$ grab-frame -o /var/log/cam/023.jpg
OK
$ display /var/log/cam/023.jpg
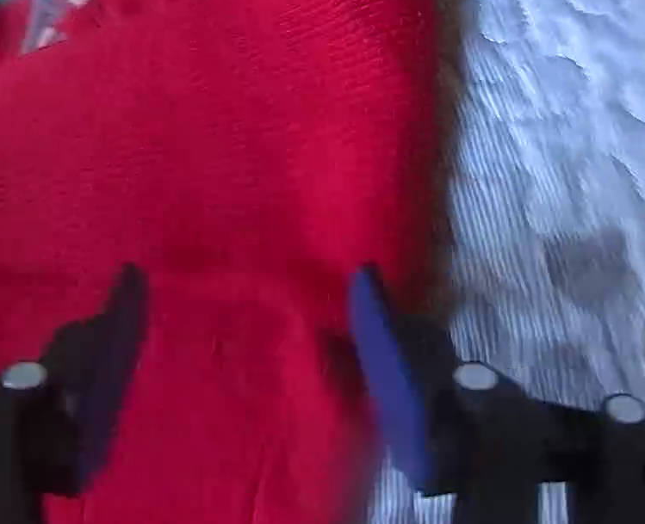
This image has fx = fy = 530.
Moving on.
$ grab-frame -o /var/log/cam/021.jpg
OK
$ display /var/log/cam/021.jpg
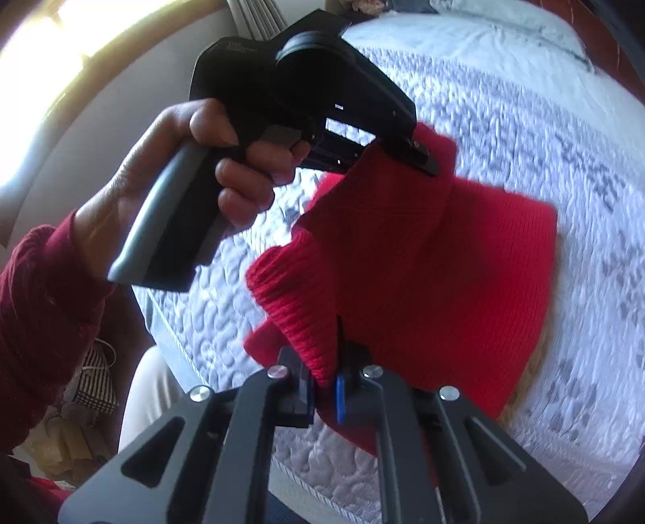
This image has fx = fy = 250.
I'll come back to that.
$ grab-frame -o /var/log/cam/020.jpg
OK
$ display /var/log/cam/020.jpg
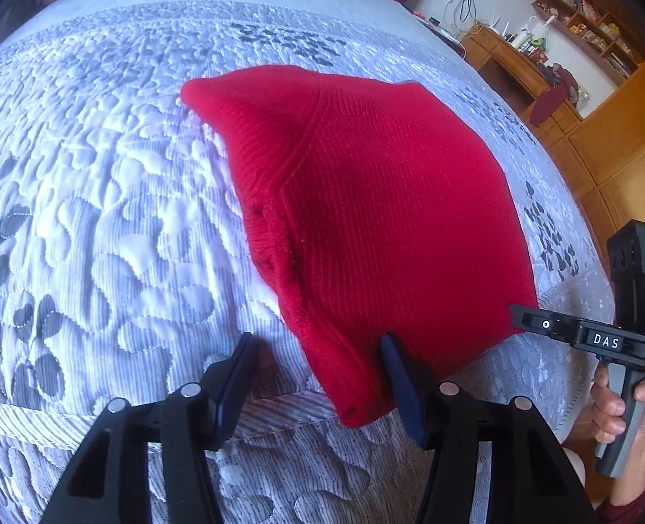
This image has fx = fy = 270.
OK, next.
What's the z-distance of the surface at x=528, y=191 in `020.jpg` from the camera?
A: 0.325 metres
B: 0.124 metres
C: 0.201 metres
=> A
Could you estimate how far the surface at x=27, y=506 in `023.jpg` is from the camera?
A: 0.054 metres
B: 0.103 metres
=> A
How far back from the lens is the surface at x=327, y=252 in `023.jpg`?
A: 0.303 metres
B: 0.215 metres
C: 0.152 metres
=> C
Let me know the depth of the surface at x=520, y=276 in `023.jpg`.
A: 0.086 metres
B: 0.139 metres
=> B
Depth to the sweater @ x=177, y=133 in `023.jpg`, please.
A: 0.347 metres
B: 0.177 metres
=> B
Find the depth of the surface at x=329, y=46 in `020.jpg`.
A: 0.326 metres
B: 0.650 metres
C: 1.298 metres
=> A
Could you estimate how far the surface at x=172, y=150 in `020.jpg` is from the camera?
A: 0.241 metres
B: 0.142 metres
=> B
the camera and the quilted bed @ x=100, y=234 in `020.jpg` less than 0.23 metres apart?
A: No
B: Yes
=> B
